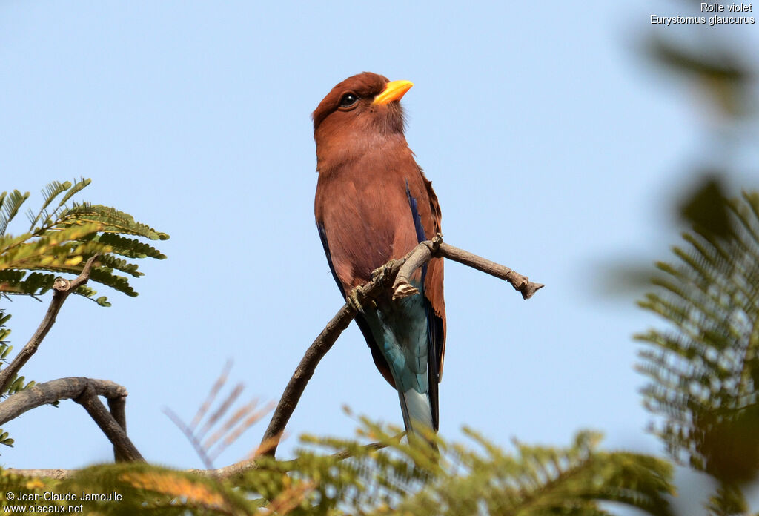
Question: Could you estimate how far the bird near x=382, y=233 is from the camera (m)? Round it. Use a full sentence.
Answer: The estimated depth of the bird near x=382, y=233 from the camera is 0.77 meters.

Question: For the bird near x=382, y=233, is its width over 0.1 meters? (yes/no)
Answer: No

